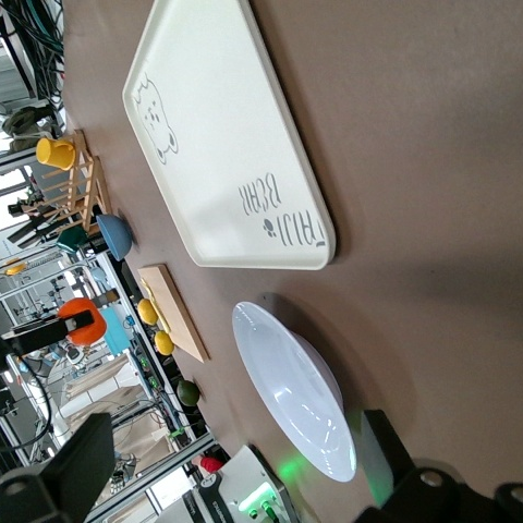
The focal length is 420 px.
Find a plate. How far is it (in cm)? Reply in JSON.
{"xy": [298, 403], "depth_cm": 51.7}
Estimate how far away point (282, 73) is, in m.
0.289
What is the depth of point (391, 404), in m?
0.355
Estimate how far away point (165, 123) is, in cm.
52.0
